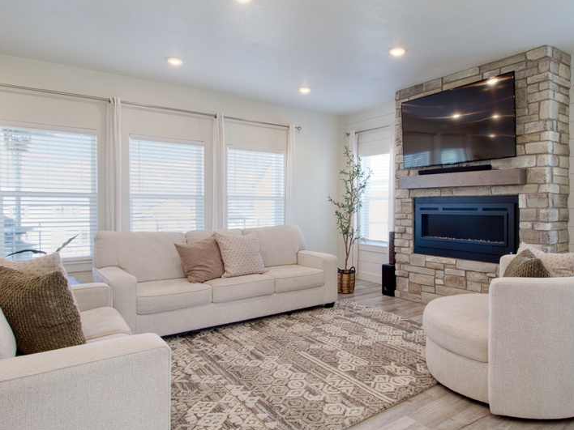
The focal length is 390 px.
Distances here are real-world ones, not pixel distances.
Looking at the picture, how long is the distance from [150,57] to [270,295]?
2.66 m

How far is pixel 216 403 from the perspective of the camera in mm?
2348

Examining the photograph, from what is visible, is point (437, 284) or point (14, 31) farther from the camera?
point (437, 284)

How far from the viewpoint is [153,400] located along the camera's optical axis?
1613 mm

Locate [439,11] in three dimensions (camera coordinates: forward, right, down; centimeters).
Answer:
(280, 115, -153)

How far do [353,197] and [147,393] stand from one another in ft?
15.0

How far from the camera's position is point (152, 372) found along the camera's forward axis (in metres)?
1.61

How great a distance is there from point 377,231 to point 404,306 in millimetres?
1672

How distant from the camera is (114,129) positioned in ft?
15.1

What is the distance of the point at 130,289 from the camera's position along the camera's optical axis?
326cm

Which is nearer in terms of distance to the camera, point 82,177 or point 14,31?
point 14,31

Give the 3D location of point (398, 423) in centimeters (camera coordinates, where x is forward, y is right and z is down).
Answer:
(201, 59, 110)

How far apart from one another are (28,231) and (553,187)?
5149 millimetres

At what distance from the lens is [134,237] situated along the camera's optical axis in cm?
396

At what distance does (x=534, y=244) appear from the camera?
3.34 metres

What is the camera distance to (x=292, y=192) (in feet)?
19.0

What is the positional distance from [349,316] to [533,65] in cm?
299

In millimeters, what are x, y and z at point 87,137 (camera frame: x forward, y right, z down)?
(4604, -2152, -858)

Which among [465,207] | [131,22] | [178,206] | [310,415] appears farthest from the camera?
[178,206]

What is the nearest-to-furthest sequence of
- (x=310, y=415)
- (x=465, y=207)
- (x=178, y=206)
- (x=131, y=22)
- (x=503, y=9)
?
(x=310, y=415)
(x=503, y=9)
(x=131, y=22)
(x=465, y=207)
(x=178, y=206)

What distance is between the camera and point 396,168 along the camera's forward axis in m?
4.93

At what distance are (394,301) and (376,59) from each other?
8.97 feet

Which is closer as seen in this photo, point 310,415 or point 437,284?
point 310,415
